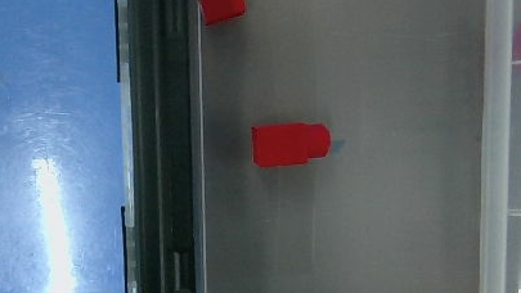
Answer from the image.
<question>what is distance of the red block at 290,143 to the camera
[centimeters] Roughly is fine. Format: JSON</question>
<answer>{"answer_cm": 45}</answer>
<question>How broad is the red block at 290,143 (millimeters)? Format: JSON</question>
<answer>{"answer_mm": 32}</answer>
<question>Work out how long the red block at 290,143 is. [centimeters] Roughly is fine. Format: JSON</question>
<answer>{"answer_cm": 6}</answer>
